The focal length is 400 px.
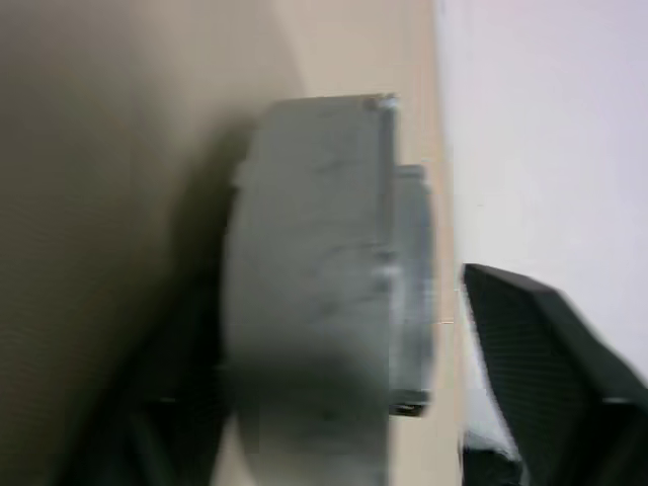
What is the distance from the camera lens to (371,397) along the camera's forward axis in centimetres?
6.3

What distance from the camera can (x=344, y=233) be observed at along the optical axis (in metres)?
0.065

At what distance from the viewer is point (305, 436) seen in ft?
0.220

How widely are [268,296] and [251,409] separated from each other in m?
0.020

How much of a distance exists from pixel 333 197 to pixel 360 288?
0.016 m

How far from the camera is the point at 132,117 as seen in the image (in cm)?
7.0

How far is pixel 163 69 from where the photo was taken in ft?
0.251

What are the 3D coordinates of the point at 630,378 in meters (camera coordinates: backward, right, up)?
(-0.061, 0.048, -0.021)

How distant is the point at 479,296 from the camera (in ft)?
0.310

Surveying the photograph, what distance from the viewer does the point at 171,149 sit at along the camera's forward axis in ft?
0.256

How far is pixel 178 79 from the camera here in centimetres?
8.0

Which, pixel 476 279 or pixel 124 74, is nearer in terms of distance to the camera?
pixel 124 74

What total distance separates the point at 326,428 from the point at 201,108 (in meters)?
0.068

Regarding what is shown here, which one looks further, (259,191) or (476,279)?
(476,279)

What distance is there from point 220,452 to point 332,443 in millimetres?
25

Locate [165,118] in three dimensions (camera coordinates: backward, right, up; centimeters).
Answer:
(-7.7, -3.1, 2.4)

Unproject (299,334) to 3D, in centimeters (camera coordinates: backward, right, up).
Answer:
(-6.2, -0.4, -1.4)

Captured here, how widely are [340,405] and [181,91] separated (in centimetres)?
6.7

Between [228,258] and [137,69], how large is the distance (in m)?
0.039

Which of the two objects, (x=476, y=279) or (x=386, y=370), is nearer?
(x=386, y=370)

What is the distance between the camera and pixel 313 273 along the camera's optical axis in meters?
0.063
